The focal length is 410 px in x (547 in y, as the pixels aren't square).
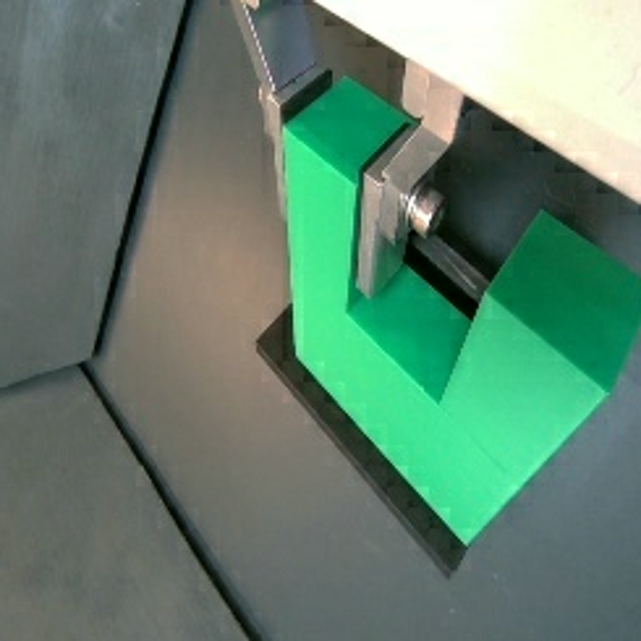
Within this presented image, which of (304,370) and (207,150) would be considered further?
(207,150)

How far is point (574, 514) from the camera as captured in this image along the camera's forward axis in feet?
0.579

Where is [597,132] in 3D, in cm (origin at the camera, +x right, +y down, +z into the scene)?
(4.2, -2.2, 6.2)

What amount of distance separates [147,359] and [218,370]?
72 millimetres

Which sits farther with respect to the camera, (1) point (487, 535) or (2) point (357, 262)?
(1) point (487, 535)

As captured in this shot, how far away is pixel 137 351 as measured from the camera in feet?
1.027

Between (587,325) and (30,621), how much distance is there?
34.9cm

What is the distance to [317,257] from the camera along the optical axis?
144 mm

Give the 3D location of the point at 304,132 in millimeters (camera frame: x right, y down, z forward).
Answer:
(-5, -42, 122)

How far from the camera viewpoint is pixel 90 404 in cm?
33.2

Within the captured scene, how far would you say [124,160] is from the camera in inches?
11.04

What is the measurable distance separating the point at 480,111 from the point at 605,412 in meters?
0.110

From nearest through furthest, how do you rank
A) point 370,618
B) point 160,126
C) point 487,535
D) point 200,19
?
point 487,535, point 370,618, point 200,19, point 160,126

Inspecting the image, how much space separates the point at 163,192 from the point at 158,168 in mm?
13

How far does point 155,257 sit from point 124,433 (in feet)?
0.384

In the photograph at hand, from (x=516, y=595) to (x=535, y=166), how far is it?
147 mm

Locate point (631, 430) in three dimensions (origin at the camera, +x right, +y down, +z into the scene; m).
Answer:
(0.126, 0.033, 0.164)

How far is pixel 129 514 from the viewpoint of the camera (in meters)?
0.299

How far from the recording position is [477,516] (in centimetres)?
14.8

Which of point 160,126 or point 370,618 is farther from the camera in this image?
point 160,126

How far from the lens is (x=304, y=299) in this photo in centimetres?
16.5

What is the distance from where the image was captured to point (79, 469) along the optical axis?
0.311 metres

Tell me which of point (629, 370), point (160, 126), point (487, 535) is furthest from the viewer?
point (160, 126)
